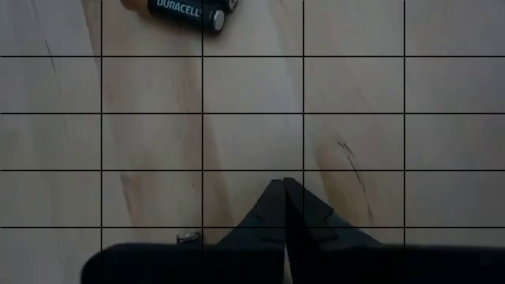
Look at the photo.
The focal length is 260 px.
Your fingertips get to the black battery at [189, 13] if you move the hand 1.5in to the left, 2.7in up and 0.9in forward.
